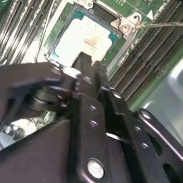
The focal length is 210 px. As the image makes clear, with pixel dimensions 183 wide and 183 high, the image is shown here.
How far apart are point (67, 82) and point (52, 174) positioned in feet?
0.206

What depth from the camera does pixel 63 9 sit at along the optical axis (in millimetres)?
180

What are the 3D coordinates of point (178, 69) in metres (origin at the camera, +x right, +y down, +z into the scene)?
(0.088, -0.023, 0.214)

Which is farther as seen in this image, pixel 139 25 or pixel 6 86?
pixel 139 25

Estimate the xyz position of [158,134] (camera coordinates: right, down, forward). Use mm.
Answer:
(36, 23, 116)

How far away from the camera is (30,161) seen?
64 millimetres

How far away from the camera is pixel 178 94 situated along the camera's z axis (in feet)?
0.649

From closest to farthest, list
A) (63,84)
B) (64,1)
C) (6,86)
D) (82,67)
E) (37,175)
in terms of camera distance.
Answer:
(37,175)
(6,86)
(63,84)
(82,67)
(64,1)

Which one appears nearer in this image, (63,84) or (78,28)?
(63,84)

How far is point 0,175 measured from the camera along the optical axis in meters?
0.055

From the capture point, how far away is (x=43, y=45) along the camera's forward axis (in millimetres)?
194

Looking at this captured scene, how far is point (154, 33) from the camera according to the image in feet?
0.647

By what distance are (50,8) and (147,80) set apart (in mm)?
122

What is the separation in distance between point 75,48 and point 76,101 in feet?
0.332

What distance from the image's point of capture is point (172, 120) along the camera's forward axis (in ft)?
0.619

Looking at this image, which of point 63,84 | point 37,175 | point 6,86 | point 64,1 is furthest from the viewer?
point 64,1

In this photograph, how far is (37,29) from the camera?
18.6 centimetres

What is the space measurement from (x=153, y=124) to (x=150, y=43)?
0.106m

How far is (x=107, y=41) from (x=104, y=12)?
26 mm

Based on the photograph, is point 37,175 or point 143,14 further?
point 143,14

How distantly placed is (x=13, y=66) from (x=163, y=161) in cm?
9.0

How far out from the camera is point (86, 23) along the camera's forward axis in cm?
18.2

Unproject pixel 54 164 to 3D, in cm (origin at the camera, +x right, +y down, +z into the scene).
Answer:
(-1.2, 2.4, 6.8)
